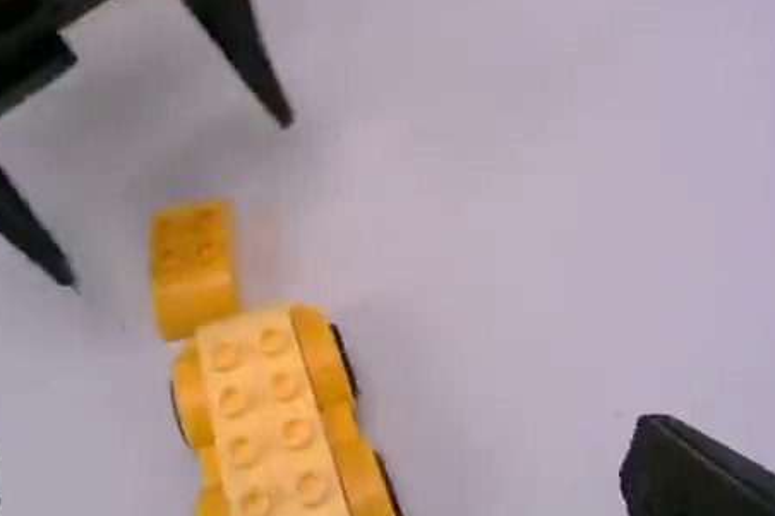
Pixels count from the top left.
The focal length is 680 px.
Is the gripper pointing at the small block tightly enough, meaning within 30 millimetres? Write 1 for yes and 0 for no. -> 0
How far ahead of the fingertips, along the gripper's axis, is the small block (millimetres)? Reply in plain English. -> Ignoring sideways offset, the small block is ahead of the fingertips along the approach axis by 156 millimetres.
